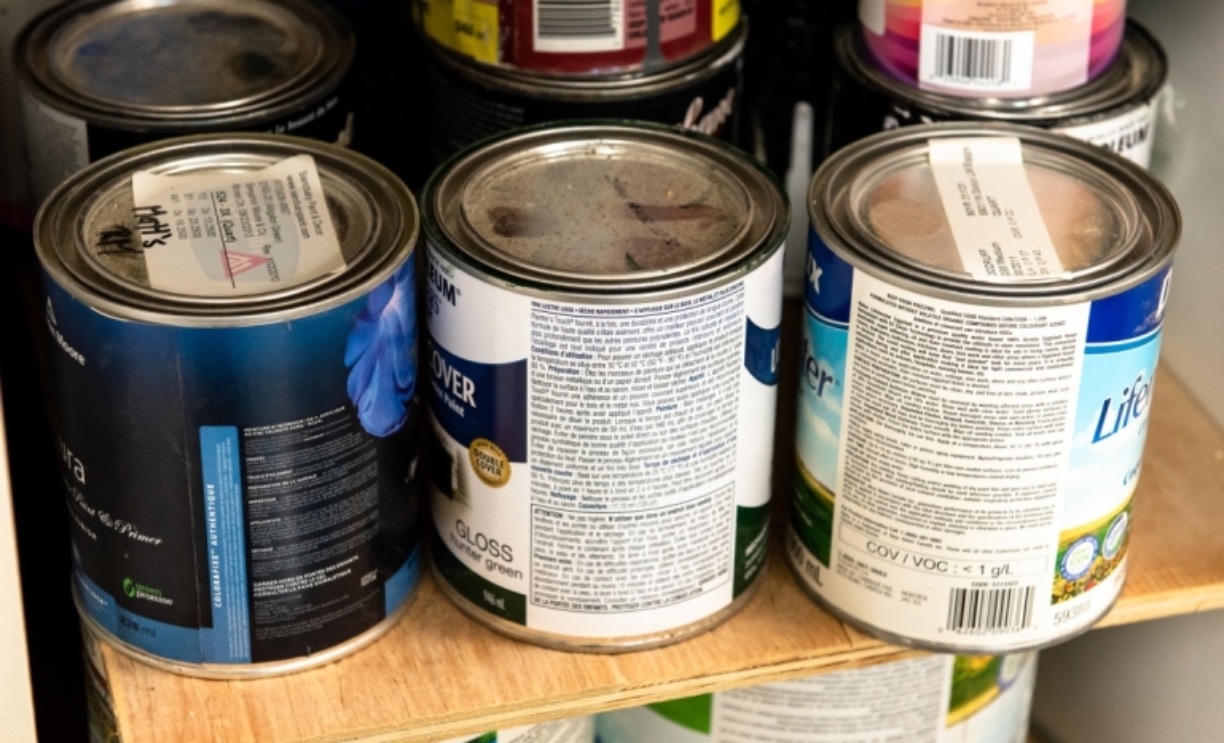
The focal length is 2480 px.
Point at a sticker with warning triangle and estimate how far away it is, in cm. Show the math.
Pixel: (235, 230)
Edges: (136, 231), (333, 228)
Size in pixels = sqrt((333 - 136)^2 + (231 - 228)^2) = 197 px
Physical size: about 5.6 cm
Depth = focal length * physical size / size in pixels = 2480 * 5.6 / 197 = 70.5 cm
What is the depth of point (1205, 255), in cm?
84.6
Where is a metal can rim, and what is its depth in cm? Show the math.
Pixel: (228, 310)
Edges: (37, 243), (419, 227)
Size in pixels = sqrt((419 - 37)^2 + (243 - 227)^2) = 382 px
Physical size: about 10.6 cm
Depth = focal length * physical size / size in pixels = 2480 * 10.6 / 382 = 68.8 cm
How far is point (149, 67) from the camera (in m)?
0.801
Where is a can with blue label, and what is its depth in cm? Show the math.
Pixel: (236, 397)
Edges: (222, 139), (251, 675)
Size in pixels = sqrt((251 - 222)^2 + (675 - 139)^2) = 537 px
Physical size: about 15.0 cm
Depth = focal length * physical size / size in pixels = 2480 * 15.0 / 537 = 69.3 cm
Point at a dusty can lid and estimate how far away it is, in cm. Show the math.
Pixel: (117, 227)
Edges: (34, 236), (416, 217)
Size in pixels = sqrt((416 - 34)^2 + (236 - 217)^2) = 382 px
Physical size: about 10.8 cm
Depth = focal length * physical size / size in pixels = 2480 * 10.8 / 382 = 70.1 cm
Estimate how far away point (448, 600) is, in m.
0.760
